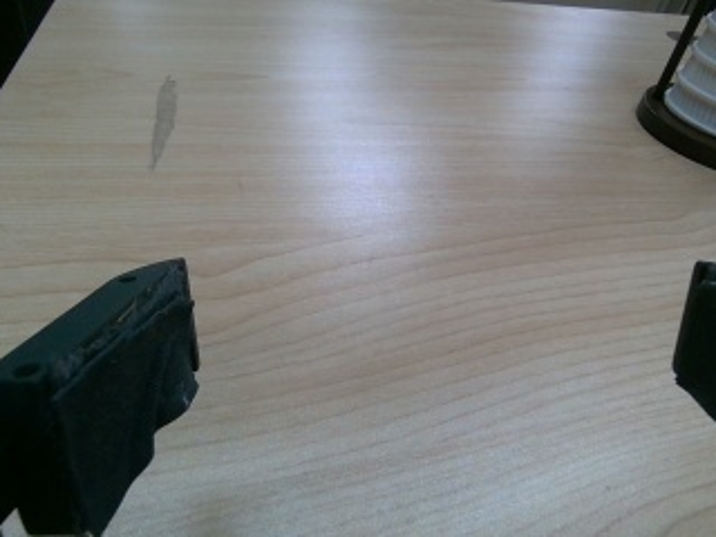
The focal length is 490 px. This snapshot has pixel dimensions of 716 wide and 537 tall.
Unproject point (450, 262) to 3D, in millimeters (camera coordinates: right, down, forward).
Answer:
(35, -2, 183)

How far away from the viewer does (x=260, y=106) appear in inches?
10.15

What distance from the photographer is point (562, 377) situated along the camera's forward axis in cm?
14.9

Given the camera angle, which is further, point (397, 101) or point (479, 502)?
point (397, 101)

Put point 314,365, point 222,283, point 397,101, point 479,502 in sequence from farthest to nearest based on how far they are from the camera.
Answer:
1. point 397,101
2. point 222,283
3. point 314,365
4. point 479,502

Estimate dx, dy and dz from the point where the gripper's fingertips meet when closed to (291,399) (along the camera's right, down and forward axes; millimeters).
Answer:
(-34, 34, 25)

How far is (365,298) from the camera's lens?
166 mm

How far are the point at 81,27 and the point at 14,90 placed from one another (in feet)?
0.292

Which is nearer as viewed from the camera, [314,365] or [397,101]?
[314,365]

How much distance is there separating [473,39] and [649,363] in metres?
0.309

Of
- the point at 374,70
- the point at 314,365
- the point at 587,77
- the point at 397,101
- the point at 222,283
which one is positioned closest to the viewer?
the point at 314,365

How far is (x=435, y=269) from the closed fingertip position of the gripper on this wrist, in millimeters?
70

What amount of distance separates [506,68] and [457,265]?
8.82 inches

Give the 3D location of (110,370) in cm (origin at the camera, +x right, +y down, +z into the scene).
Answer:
(-3.2, 1.3, 6.6)

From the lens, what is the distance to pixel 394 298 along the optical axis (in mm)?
167

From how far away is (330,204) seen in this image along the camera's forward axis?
0.202 m

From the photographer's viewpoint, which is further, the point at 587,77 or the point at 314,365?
the point at 587,77

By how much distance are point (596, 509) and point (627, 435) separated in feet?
0.089

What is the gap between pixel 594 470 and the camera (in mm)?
127

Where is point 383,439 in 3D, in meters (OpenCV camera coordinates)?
(0.007, 0.046, 0.129)

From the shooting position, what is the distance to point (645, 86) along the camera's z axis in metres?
0.351

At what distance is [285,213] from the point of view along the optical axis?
0.195 meters

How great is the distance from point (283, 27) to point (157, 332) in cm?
32.7

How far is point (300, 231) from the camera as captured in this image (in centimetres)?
18.8

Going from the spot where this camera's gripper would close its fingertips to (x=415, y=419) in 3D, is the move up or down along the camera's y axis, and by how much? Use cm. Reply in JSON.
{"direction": "down", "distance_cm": 4.0}

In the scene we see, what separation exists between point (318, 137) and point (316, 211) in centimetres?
6.0

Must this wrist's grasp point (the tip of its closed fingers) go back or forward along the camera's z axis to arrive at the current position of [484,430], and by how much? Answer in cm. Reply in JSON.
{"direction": "forward", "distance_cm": 2.3}
